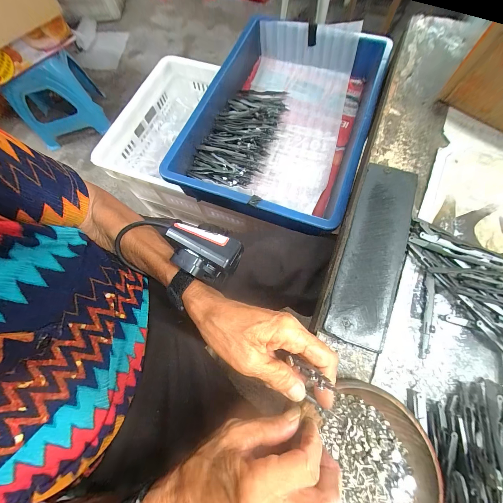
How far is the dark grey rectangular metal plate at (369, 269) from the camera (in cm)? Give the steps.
Edges: (396, 168), (349, 343)
Real size ~ 20.0 cm
Size in pixels = sqrt((396 - 349)**2 + (343 - 168)**2) = 181 px
Focal length ~ 220 px
Distance from the camera = focal length * real size / size in pixels = 220 * 20.0 / 181 = 24.3 cm
